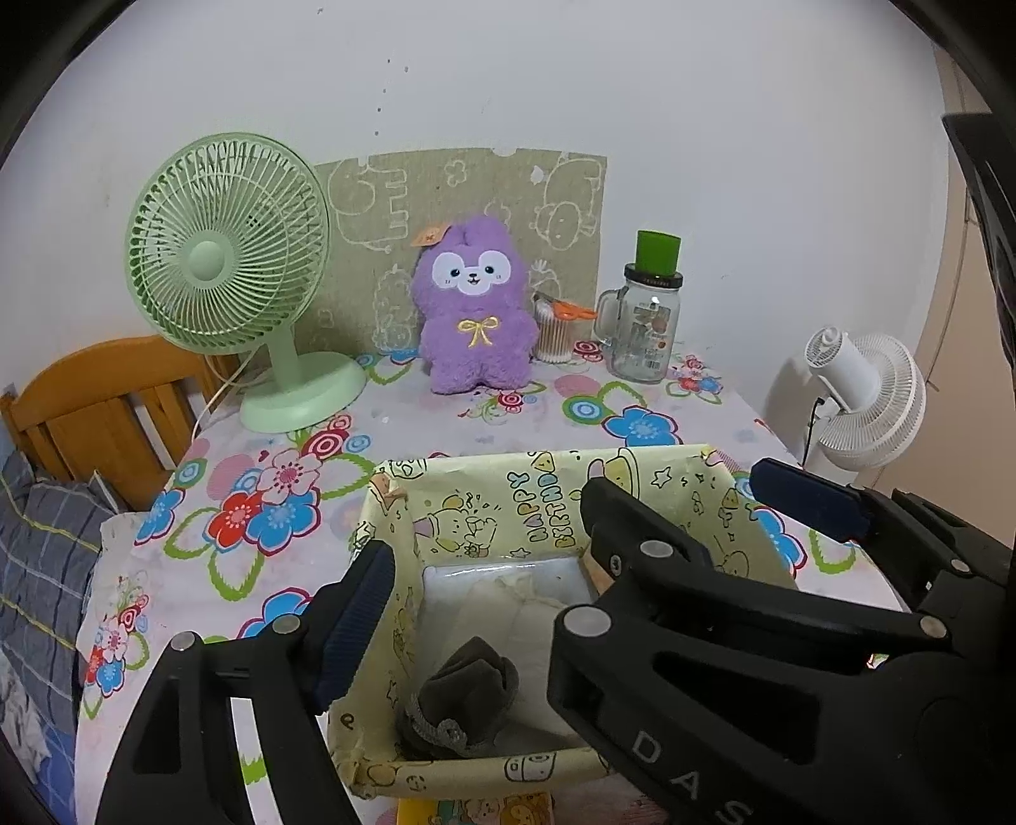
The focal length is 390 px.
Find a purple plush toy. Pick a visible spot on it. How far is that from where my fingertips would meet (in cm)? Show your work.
Where the fingertips would meet: pixel (511, 545), depth ≈ 13.1 cm
Purple plush toy: pixel (477, 336), depth ≈ 41.6 cm
Ahead = object depth - fingertip depth = 41.6 - 13.1 = 28.5 cm
Right of the fingertips ≈ -3.7 cm
Down from the fingertips ≈ -15.2 cm
Straight-line distance = sqrt(ahead^2 + right^2 + down^2) = sqrt(28.5^2 + (-3.7)^2 + (-15.2)^2) = 32.5 cm
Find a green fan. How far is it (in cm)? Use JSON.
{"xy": [230, 227], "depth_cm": 21.8}
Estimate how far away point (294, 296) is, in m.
0.300
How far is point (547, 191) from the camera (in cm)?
44.2
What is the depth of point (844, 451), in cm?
52.6
